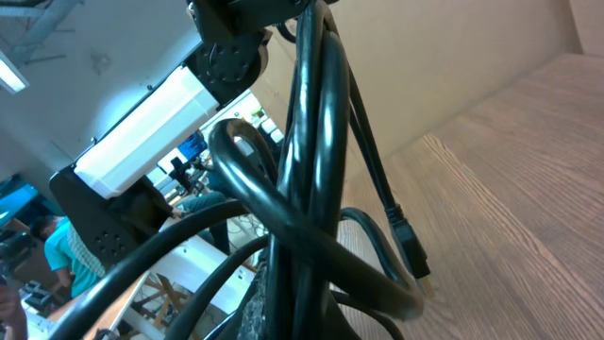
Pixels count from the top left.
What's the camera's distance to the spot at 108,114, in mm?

3773 mm.

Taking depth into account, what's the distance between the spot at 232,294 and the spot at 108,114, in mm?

4144 mm.

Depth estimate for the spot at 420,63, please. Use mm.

825 mm.

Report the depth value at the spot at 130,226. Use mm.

365 mm.

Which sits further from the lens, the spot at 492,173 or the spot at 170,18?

The spot at 170,18.

